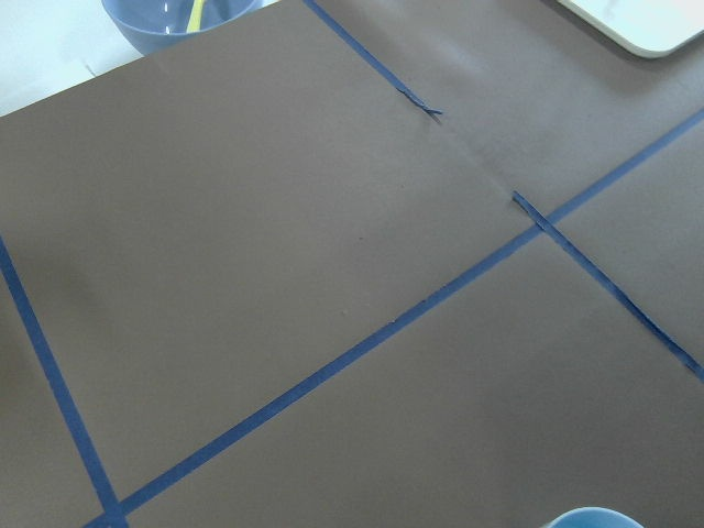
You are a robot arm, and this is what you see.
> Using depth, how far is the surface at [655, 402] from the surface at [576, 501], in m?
It's about 0.098 metres.
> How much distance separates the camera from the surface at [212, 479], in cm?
The depth is 34.7 centimetres.
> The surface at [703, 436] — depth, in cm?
Approximately 36.4 centimetres.
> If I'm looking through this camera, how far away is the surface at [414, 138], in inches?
Looks like 19.7 inches.
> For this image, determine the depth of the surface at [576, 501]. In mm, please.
About 343 millimetres.
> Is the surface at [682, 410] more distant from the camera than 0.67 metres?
no
